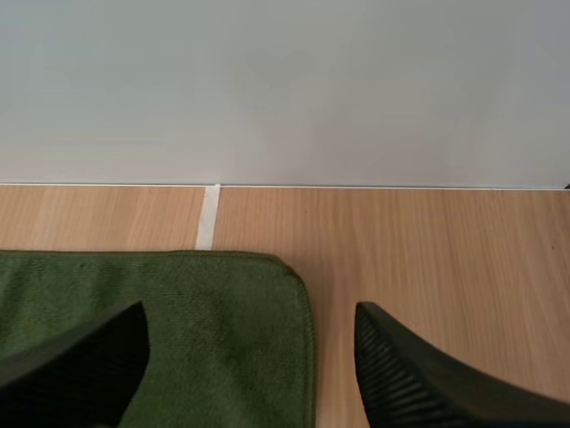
depth from camera for the point at (239, 277)
(Unit: m)
=> 0.252 m
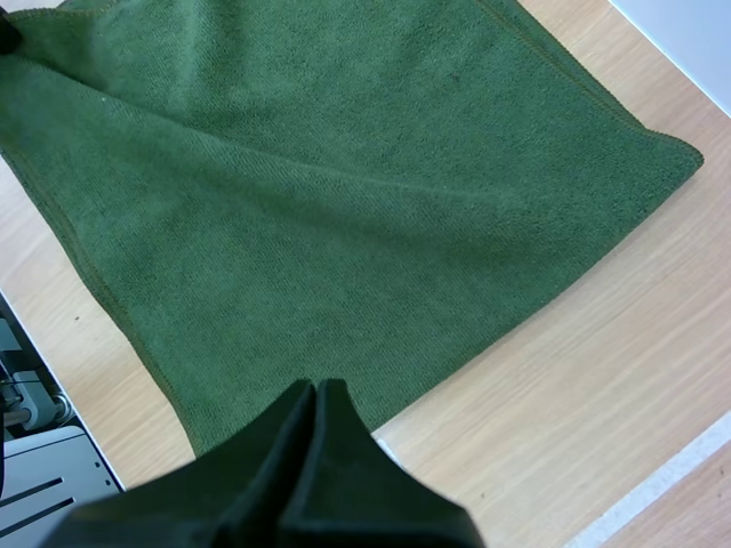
depth from camera for the point at (192, 248)
(Unit: m)
=> 0.293 m
